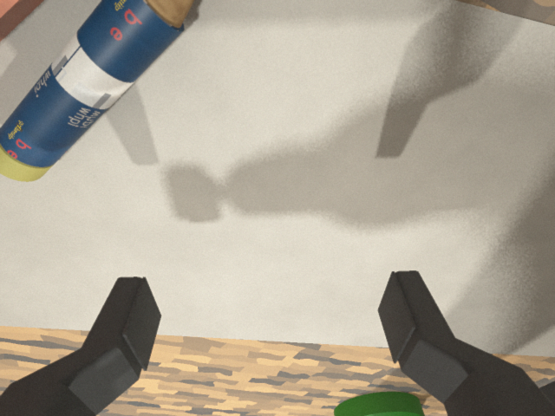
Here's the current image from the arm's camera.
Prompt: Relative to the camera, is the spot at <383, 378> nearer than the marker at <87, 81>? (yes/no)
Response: no

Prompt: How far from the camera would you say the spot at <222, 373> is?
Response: about 26.6 centimetres

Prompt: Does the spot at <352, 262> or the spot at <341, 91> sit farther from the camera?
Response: the spot at <352, 262>

